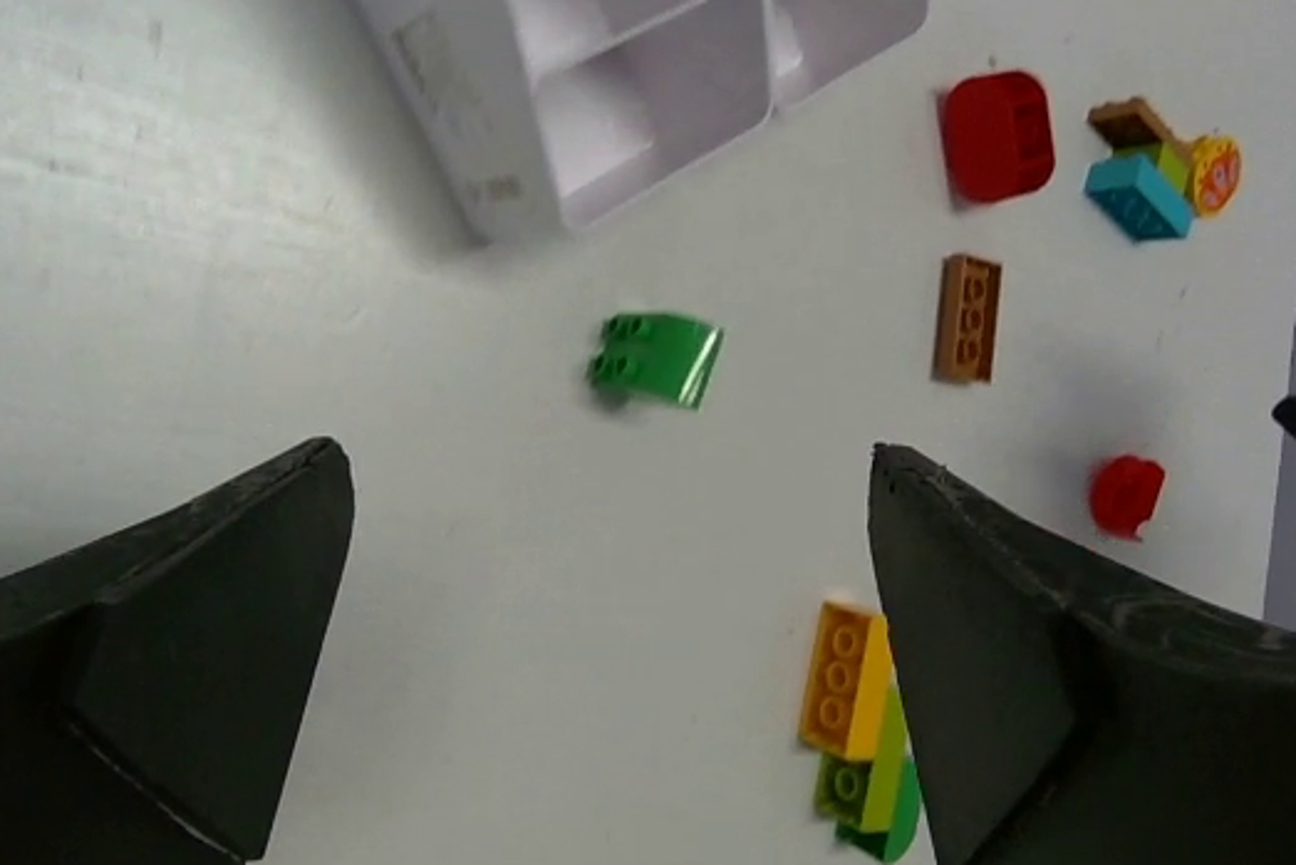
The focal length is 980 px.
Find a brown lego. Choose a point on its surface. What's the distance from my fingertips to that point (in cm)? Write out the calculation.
Where the fingertips would meet: pixel (605, 466), depth ≈ 14.9 cm
Brown lego: pixel (970, 291), depth ≈ 49.3 cm
Ahead = object depth − fingertip depth = 49.3 − 14.9 = 34.4 cm
Right of the fingertips ≈ 17.3 cm
Down from the fingertips ≈ -5.0 cm
Total distance = √(ahead² + right² + down²) = √(34.4² + 17.3² + (-5.0)²) = 38.8 cm
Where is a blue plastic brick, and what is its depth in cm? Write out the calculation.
Position in the image: (1131, 187)
Edges: (1118, 223), (1165, 176)
Size in pixels = √((1165 − 1118)² + (223 − 176)²) = 66 px
Physical size ≈ 3.7 cm
Depth = focal length × physical size ÷ size in pixels = 980 × 3.7 ÷ 66 = 54.9 cm
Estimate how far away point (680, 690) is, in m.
0.413
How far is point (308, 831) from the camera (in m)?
0.328
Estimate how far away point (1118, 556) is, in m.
0.600
